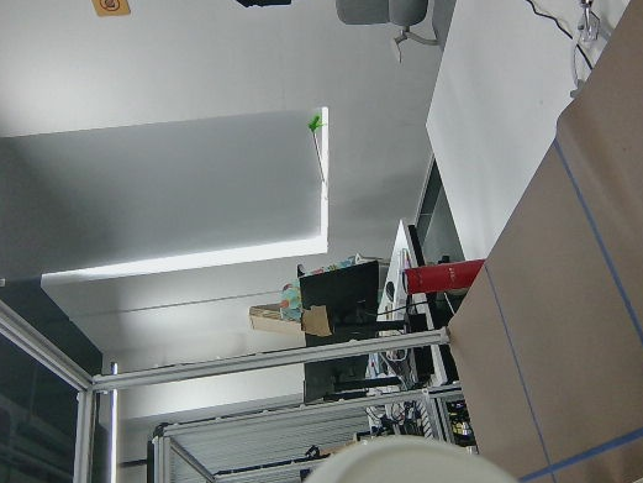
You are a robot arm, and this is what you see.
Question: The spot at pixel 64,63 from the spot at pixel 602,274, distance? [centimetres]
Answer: 285.0

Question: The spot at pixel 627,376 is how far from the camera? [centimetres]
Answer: 70.9

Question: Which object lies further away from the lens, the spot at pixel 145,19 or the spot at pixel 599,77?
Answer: spot at pixel 145,19

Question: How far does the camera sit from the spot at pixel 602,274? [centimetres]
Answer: 73.3

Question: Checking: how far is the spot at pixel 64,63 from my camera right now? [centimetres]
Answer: 286.9

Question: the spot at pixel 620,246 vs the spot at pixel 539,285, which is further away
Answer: spot at pixel 539,285

